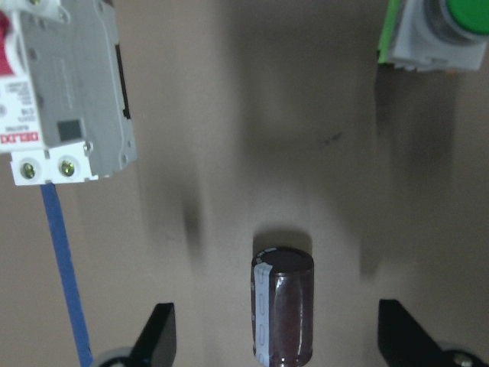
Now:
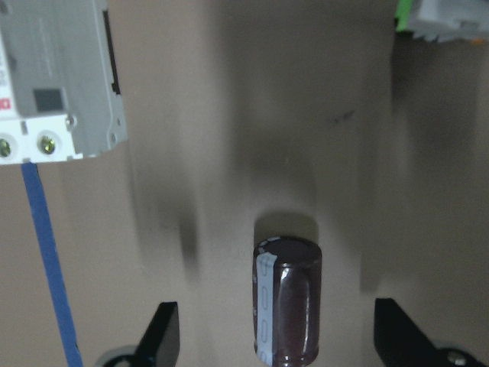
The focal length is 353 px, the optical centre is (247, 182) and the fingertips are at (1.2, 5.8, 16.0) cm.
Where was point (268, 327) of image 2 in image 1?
[265, 331]
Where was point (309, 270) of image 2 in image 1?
[303, 278]
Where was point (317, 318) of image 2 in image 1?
[310, 322]
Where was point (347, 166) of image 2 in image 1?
[337, 182]
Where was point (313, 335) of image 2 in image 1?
[307, 338]
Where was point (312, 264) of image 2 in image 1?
[305, 273]
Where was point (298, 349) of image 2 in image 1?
[293, 352]
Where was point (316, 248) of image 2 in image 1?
[309, 258]
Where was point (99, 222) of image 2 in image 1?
[111, 234]
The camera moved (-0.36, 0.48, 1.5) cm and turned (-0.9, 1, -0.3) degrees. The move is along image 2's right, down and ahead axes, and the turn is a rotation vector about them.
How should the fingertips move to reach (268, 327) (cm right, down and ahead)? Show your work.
Match in image 1: (265, 331)
Lens distortion: small
With the camera's turn undone = (265, 331) rotated by (0.9, -1, 0.3) degrees = (258, 324)
Disparity in x = 258 - 268 = -10 px
Pixels from centre = 258 - 247 = 11 px
Depth = (focal length * move right - pixels from centre * move ahead) / disparity = (353 * (-0.36) - 11 * 1.5) / (-10) = (-127.08 - 16.5) / (-10) = -143.58 / (-10) = 14.4 cm
Right of the camera = (x - centre x) * depth / focal length = (268 - 247) * 14.4 / 353 = 0.9 cm
Down from the camera = (y - centre y) * depth / focal length = (327 - 182) * 14.4 / 353 = 5.9 cm
Offset = (right, down, depth) - fingertips = (0.9, 5.9, 14.4) - (1.2, 5.8, 16.0) = (-0.3, 0.1, -1.6) cm
Between the fingers? yes
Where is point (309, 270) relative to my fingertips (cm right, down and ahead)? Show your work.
Match in image 1: (303, 278)
Lens distortion: small
With the camera's turn undone = (303, 278) rotated by (0.9, -1, 0.3) degrees = (296, 272)
Disparity in x = 296 - 309 = -13 px
Pixels from centre = 296 - 247 = 49 px
Depth = (focal length * move right - pixels from centre * move ahead) / disparity = (353 * (-0.36) - 49 * 1.5) / (-13) = (-127.08 - 73.5) / (-13) = -200.58 / (-13) = 15.4 cm
Right of the camera = (x - centre x) * depth / focal length = (309 - 247) * 15.4 / 353 = 2.7 cm
Down from the camera = (y - centre y) * depth / focal length = (270 - 182) * 15.4 / 353 = 3.8 cm
Offset = (right, down, depth) - fingertips = (2.7, 3.8, 15.4) - (1.2, 5.8, 16.0) = (1.5, -2.0, -0.6) cm
Between the fingers? no
